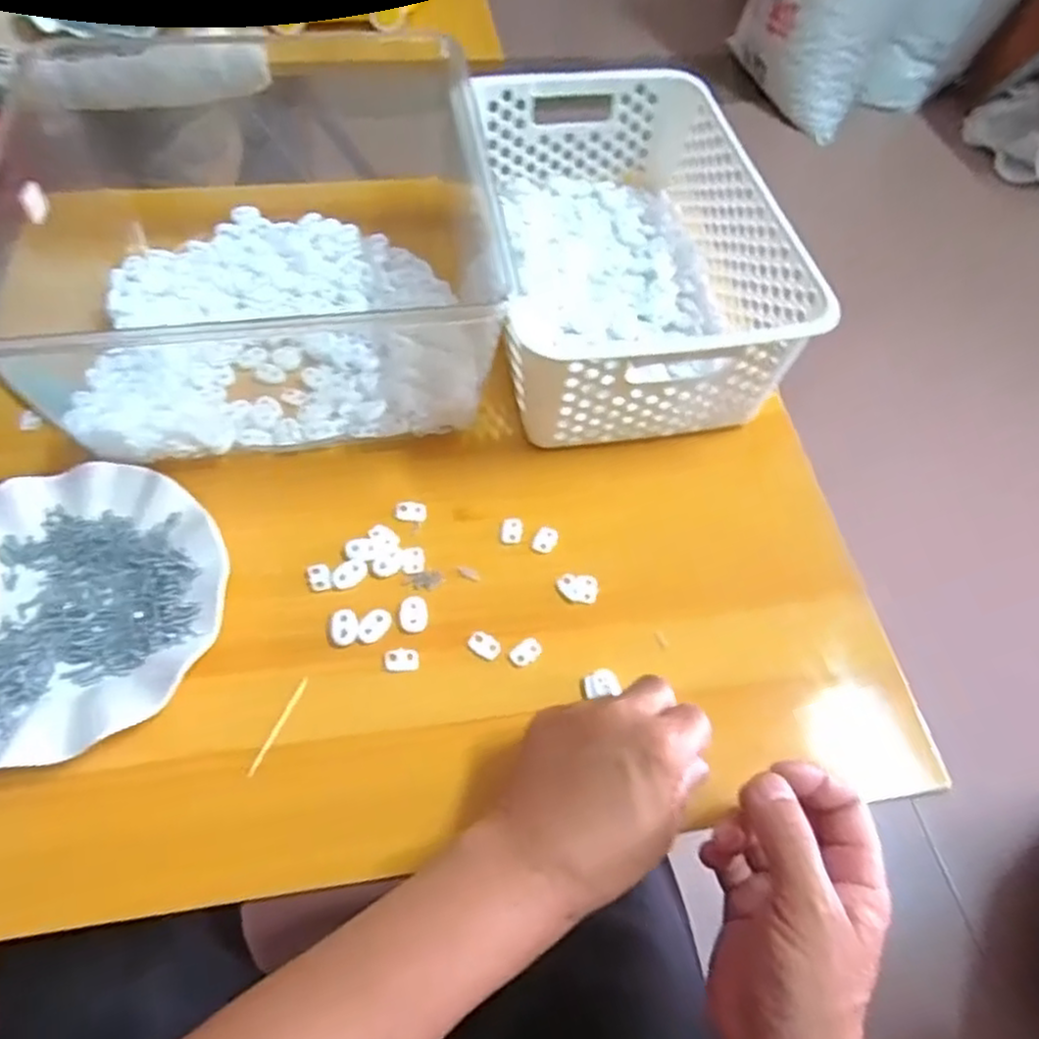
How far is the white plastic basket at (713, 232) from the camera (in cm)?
56.1
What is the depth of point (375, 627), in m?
0.440
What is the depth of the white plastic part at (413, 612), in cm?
44.8
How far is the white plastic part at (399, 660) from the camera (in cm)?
43.4
